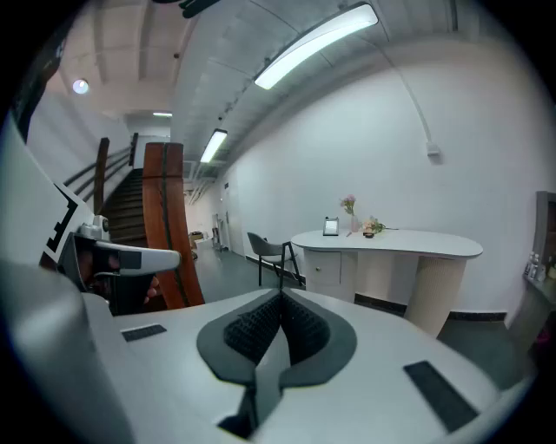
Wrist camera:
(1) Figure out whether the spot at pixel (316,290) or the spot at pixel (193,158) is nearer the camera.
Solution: The spot at pixel (316,290).
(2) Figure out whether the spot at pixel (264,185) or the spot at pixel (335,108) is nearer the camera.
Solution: The spot at pixel (335,108).
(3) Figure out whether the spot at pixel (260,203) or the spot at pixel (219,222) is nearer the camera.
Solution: The spot at pixel (260,203).
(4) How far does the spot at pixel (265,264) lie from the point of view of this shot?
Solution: 7.8 ft.
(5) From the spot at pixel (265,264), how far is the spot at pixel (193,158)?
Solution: 10.3 ft.
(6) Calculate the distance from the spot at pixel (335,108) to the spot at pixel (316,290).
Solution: 5.7 ft.
